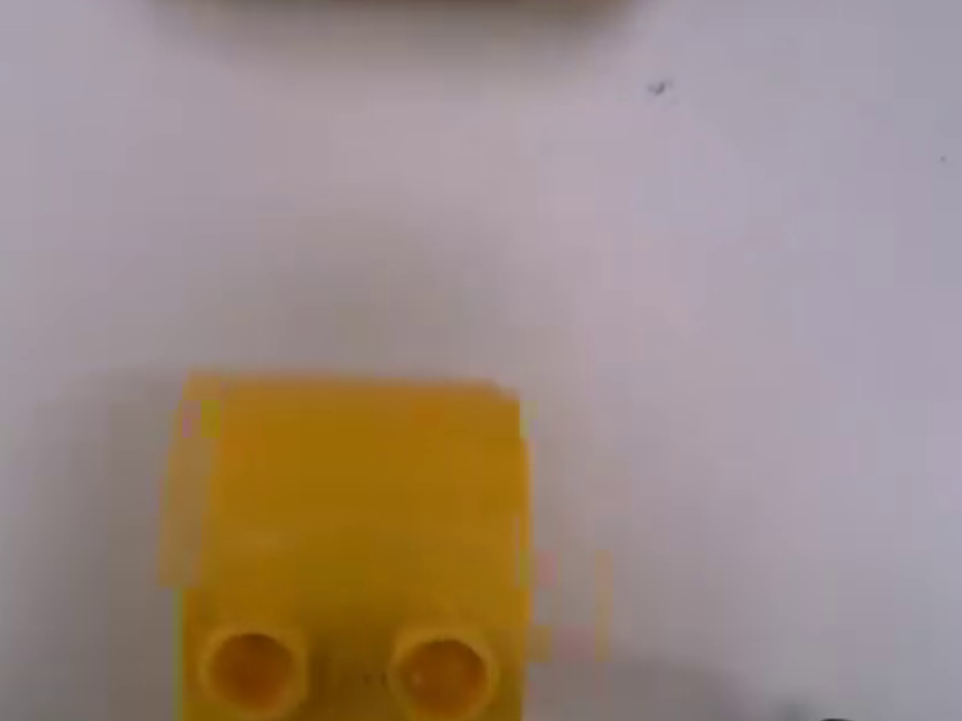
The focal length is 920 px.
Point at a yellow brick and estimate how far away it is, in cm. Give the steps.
Pixel: (354, 506)
Endpoints: (179, 670), (525, 676)
Size in pixels = √((525 − 179)² + (676 − 670)²) = 346 px
Actual size ≈ 3.1 cm
Distance from the camera = focal length × actual size / size in pixels = 920 × 3.1 / 346 = 8.2 cm
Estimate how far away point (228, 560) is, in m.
0.08
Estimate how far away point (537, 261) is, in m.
0.10
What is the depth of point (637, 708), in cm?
10.2
